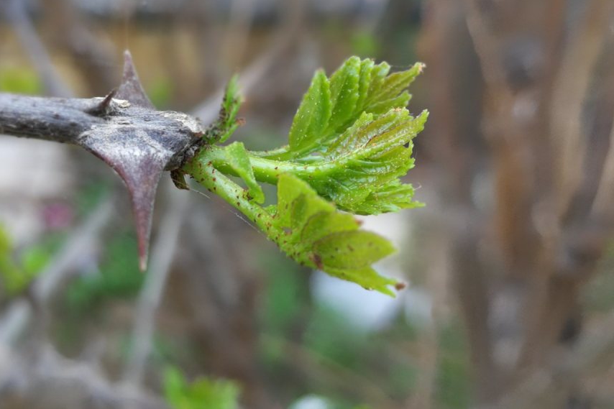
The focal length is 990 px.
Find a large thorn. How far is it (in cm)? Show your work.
Location: (136, 182)
Edge pixels: (123, 142), (146, 267)
Size in the image = √((146 - 123)² + (267 - 142)²) = 127 px
True size ≈ 1.3 cm
Depth = focal length × true size / size in the image = 990 × 1.3 / 127 = 10.1 cm
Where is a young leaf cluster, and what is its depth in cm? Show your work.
Location: (327, 169)
Edge pixels: (267, 233), (420, 65)
Size in the image = √((420 - 267)² + (233 - 65)²) = 227 px
True size ≈ 2.6 cm
Depth = focal length × true size / size in the image = 990 × 2.6 / 227 = 11.3 cm
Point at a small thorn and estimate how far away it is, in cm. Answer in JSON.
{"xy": [131, 85], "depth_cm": 11.1}
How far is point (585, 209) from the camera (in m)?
0.28
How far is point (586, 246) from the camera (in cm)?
27.1
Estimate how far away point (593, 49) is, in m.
0.28
